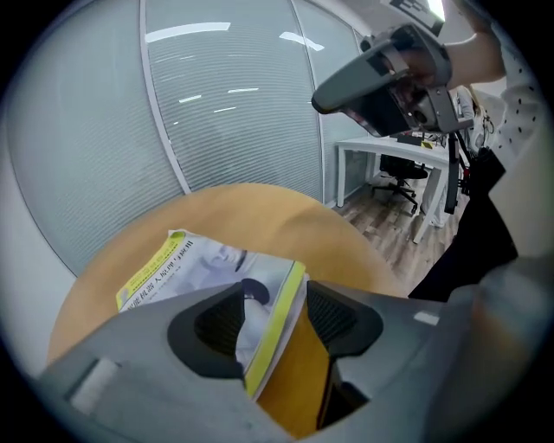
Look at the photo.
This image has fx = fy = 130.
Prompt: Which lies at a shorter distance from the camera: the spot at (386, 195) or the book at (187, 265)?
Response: Going with the book at (187, 265).

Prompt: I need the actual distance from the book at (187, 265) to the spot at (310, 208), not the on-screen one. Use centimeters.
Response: Roughly 23.8 centimeters in a straight line.

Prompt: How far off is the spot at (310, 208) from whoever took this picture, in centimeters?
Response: 25.9 centimeters or so.

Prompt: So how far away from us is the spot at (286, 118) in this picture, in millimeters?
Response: The depth is 796 millimeters.

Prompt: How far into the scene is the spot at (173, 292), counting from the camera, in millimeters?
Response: That's 128 millimeters.

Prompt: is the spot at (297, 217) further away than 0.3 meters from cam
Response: Nope

